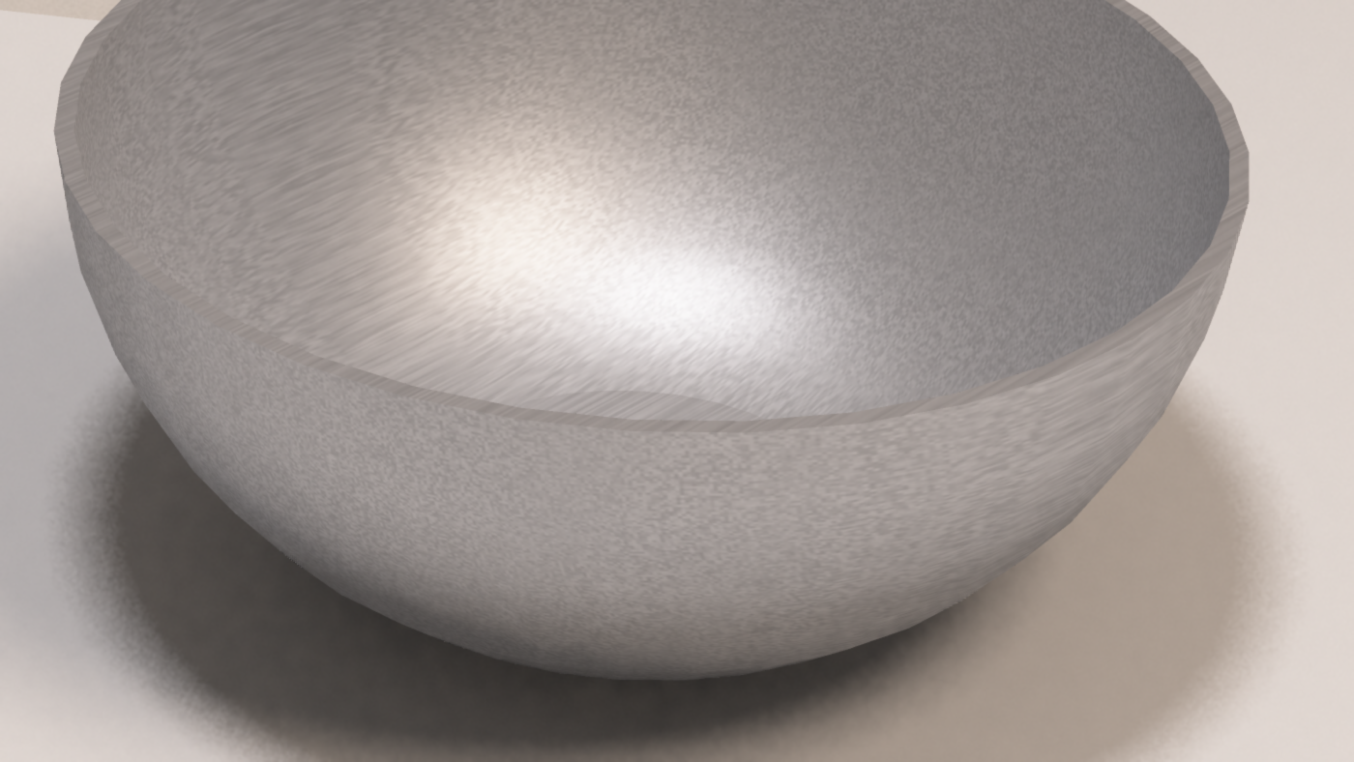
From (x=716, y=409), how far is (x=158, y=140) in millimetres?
105

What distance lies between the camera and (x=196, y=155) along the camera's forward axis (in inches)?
27.12

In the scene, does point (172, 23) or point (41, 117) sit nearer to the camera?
point (172, 23)

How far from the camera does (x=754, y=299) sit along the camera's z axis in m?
0.724

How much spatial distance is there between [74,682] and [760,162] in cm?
16.1

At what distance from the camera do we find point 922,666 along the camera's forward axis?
65.6 centimetres

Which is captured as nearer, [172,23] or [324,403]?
[324,403]

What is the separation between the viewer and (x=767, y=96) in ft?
2.392

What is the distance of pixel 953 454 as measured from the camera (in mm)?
584

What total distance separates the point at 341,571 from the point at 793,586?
0.222 feet

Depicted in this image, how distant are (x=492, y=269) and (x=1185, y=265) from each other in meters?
0.128

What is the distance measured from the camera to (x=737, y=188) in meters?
0.730

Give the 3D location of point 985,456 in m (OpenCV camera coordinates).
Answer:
(0.043, 0.011, 0.588)

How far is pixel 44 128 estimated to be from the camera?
31.18 inches

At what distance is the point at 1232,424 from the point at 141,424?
0.607ft

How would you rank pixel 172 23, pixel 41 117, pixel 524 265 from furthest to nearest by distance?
pixel 41 117, pixel 524 265, pixel 172 23

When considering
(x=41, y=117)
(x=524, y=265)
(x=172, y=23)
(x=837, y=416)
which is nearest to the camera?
(x=837, y=416)

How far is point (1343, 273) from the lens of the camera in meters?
0.770

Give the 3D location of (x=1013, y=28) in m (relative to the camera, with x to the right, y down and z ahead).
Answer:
(0.056, -0.059, 0.707)

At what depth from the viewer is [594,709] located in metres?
0.642

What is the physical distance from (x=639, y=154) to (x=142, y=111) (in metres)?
0.097

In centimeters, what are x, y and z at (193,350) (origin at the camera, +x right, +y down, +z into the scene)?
(-6.8, -0.4, 59.5)

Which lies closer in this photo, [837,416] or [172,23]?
[837,416]
